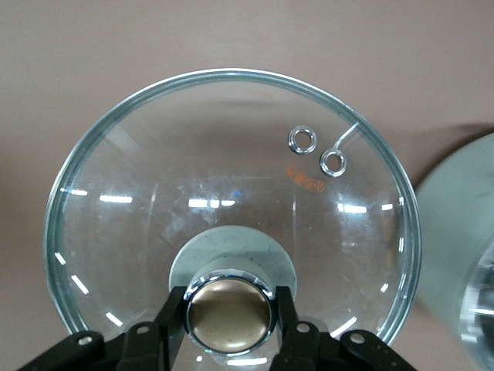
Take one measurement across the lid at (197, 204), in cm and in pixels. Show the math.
Physical size ≈ 22.8 cm
Edges: (49, 203), (415, 206)
Size in pixels = √((415 − 49)² + (206 − 203)²) = 366 px
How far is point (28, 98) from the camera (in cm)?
32.3
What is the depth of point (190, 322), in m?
0.136
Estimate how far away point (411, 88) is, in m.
0.312
